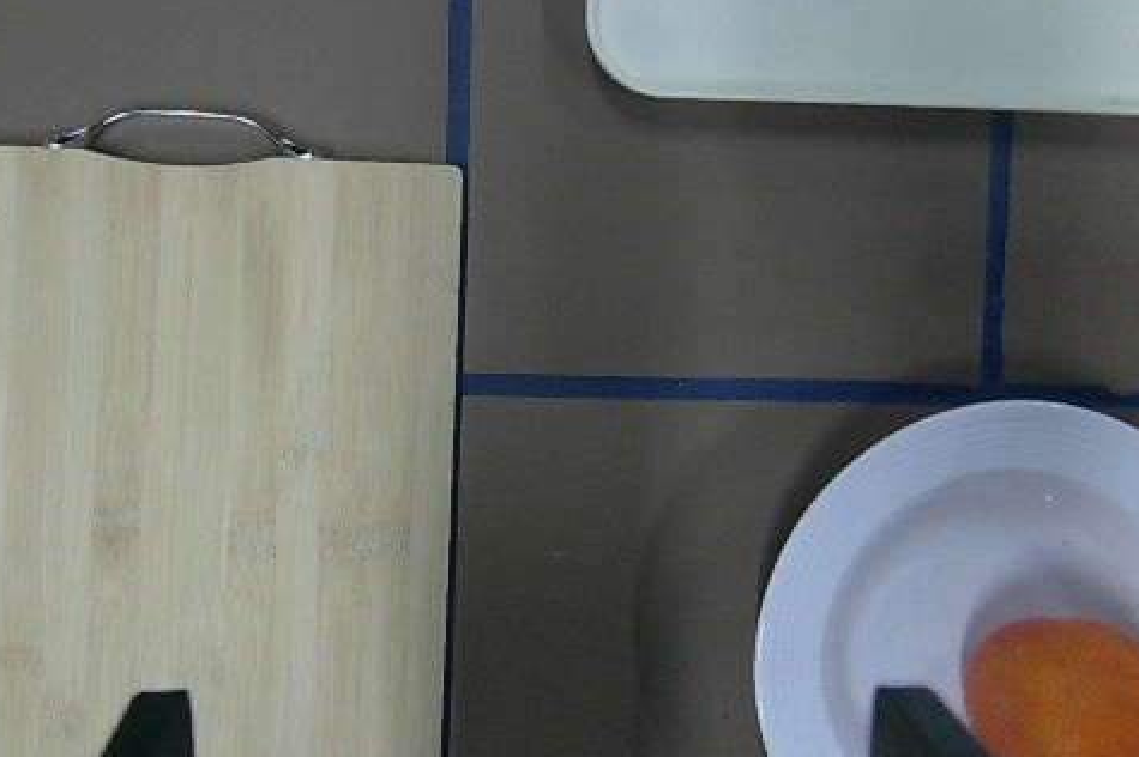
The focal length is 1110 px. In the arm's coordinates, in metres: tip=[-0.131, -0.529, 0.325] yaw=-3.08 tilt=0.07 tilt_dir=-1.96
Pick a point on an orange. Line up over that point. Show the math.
Orange: pixel (1070, 705)
Spot straight below the gripper: (444, 420)
Error right in the image ≈ 0.242 m
Error up in the image ≈ -0.108 m
Image right, in the arm's axes = (cos(yaw), sin(yaw)) = (cos(-3.08), sin(-3.08)) = (-0.998, -0.062)
Image up, in the arm's axes = (-sin(yaw), cos(yaw)) = (0.062, -0.998)
Move = error right * image right + error up * image up = 0.242 * (-0.998, -0.062) + (-0.108) * (0.062, -0.998) = (-0.248, 0.093) m
New position = tip + move = (-0.131, -0.529) + (-0.248, 0.093) = (-0.379, -0.436) m
Length of the move = sqrt((-0.248)^2 + 0.093^2) = 0.265 m
Already lined up (within 0.02 m)? 0.265 >= 0.02, so no
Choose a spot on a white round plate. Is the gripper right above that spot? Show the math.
White round plate: pixel (986, 518)
Spot straight below the gripper: (444, 420)
Error right in the image ≈ 0.237 m
Error up in the image ≈ -0.047 m
Image right, in the arm's axes = (cos(yaw), sin(yaw)) = (cos(-3.08), sin(-3.08)) = (-0.998, -0.062)
Image up, in the arm's axes = (-sin(yaw), cos(yaw)) = (0.062, -0.998)
Move = error right * image right + error up * image up = 0.237 * (-0.998, -0.062) + (-0.047) * (0.062, -0.998) = (-0.239, 0.032) m
New position = tip + move = (-0.131, -0.529) + (-0.239, 0.032) = (-0.370, -0.497) m
Length of the move = sqrt((-0.239)^2 + 0.032^2) = 0.241 m
Lined up (within 0.02 m)? 0.241 >= 0.02, so no
